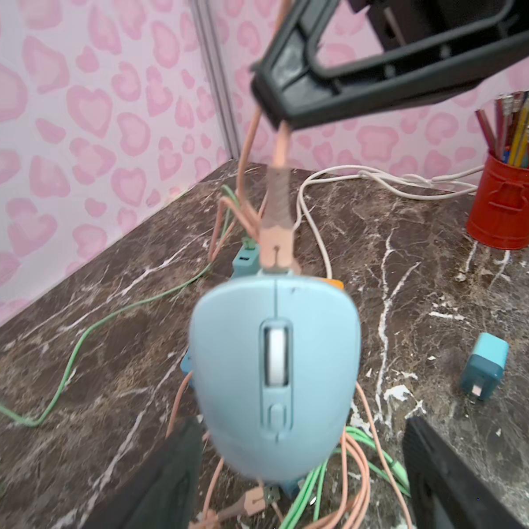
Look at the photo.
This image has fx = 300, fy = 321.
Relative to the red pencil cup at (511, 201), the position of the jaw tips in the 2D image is lower.
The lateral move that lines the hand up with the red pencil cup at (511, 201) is 277 millimeters to the right.
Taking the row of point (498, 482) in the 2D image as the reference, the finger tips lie above it.
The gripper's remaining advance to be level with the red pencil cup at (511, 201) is 321 millimeters.
